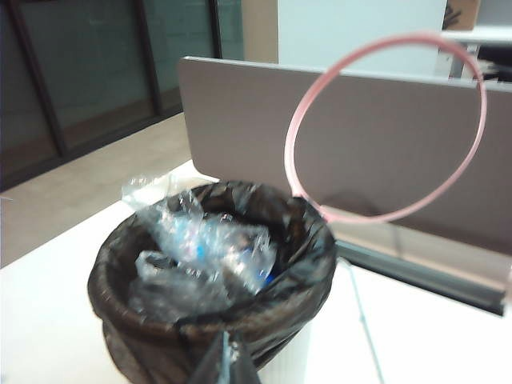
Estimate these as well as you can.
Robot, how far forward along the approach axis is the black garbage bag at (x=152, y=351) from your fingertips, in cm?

About 12.7 cm

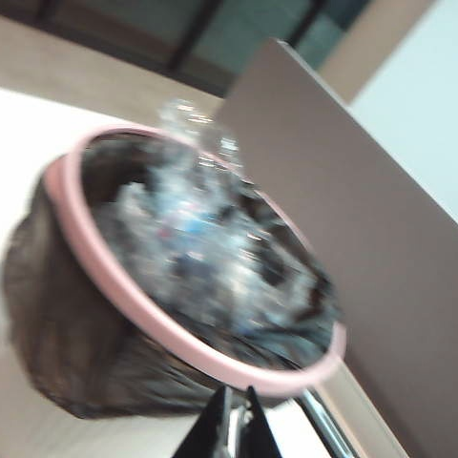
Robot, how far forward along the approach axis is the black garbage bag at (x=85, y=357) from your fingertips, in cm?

About 11.2 cm

